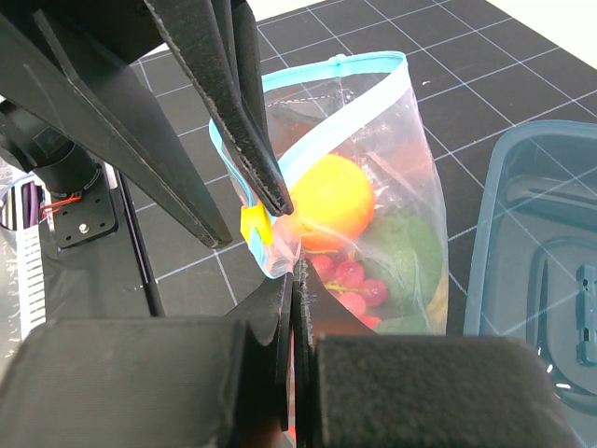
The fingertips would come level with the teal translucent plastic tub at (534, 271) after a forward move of 12.6 centimetres.
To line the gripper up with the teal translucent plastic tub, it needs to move 25.0 centimetres to the right.
